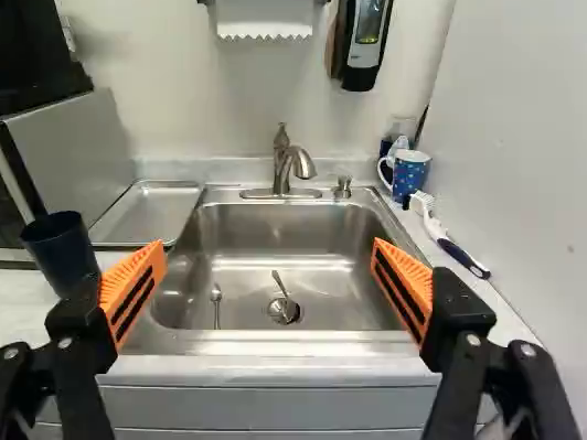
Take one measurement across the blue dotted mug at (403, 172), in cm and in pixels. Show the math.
Physical span ≈ 14.3 cm
Edge pixels: (385, 184), (429, 157)
Span in the image = √((429 - 385)² + (184 - 157)²) = 52 px
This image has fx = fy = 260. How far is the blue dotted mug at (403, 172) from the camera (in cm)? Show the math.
Distance from the camera = focal length · physical span / span in the image = 260 · 14.3 / 52 = 71.5 cm
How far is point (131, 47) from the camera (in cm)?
74.6
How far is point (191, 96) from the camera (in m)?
0.81
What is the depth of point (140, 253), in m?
0.16
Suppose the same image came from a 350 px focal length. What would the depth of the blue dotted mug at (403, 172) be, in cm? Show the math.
Distance from the camera = focal length · physical span / span in the image = 350 · 14.3 / 52 = 96.2 cm
